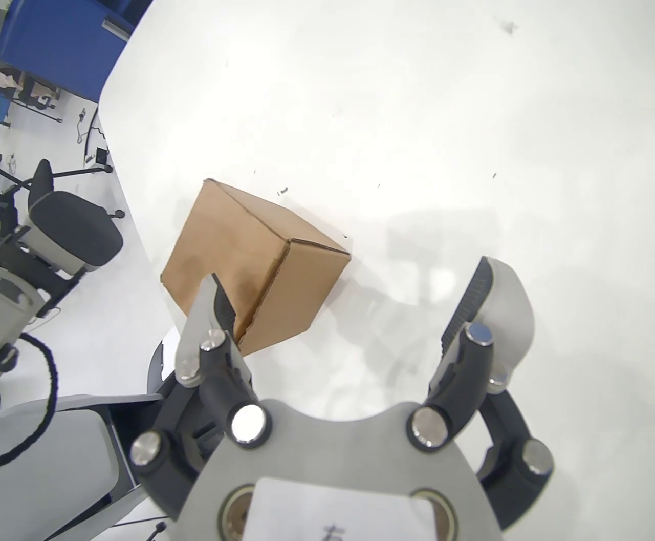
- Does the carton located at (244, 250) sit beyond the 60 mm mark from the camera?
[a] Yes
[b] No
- [a] Yes
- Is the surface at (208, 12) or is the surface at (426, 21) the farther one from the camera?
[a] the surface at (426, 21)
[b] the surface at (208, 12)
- [b] the surface at (208, 12)
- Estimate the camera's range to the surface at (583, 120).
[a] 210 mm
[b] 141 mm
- [b] 141 mm
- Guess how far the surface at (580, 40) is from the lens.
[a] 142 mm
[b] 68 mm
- [a] 142 mm
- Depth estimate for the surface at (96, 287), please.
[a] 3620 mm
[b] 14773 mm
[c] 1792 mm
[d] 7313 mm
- [c] 1792 mm
